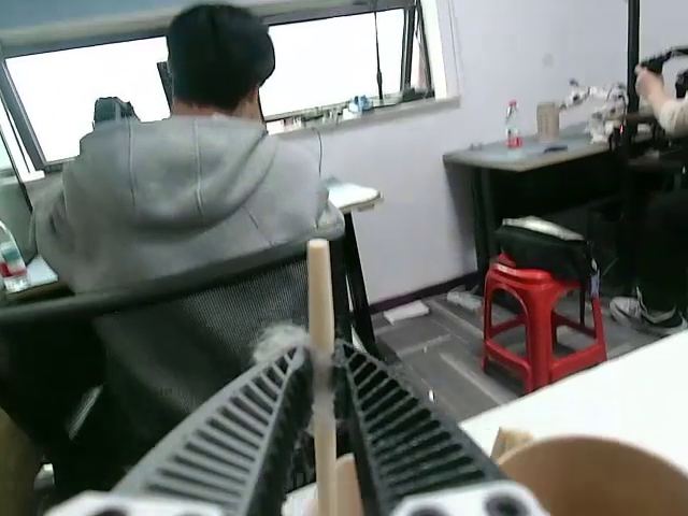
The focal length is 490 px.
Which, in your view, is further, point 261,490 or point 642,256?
point 642,256

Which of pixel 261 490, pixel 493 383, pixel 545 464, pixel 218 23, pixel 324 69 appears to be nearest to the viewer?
pixel 261 490

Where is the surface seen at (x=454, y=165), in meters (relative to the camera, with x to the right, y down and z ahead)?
(0.521, -0.378, 2.113)

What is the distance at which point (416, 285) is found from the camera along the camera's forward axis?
219.4 centimetres

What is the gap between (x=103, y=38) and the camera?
1.739 meters

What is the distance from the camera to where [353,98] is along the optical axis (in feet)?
6.584

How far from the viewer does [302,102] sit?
6.529ft

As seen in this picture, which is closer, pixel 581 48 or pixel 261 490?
pixel 261 490

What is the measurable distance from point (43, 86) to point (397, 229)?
1.448 m

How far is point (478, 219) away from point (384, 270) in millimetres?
451

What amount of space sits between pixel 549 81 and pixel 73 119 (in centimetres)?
196.5

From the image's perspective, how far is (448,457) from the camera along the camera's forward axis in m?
0.085

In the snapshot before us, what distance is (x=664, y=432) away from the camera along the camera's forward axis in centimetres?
37.4

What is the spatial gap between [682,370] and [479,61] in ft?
6.183

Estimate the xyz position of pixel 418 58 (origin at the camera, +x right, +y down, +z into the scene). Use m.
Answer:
(0.359, -0.818, 2.069)

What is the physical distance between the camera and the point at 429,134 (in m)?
2.055

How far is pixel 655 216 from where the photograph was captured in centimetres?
156.1
